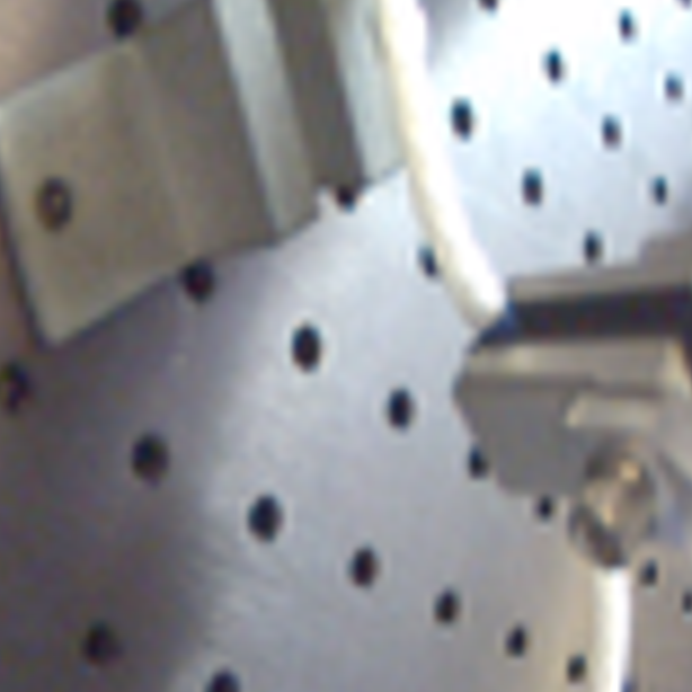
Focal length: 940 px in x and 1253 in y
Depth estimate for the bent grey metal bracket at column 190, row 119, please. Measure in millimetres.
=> That's 140 millimetres.
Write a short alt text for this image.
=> Blurry close-up of grey metal parts and a pale cord over a perforated metal surface.
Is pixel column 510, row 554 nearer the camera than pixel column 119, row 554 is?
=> Nope
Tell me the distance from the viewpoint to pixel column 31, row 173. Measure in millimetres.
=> Approximately 134 millimetres.
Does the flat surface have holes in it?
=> Yes, many of them.
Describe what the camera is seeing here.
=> The blurry photo shows a silvery metal surface covered in rows of dark round holes. Grey metal parts stick in from the upper left and the right, and a pale cable or tube runs down from the top towards the part on the right. The light is brightest at the upper right, while the lower left is in shadow.
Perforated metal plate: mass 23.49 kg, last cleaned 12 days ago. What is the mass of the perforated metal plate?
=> The perforated metal plate has a mass of 23.49 kg.
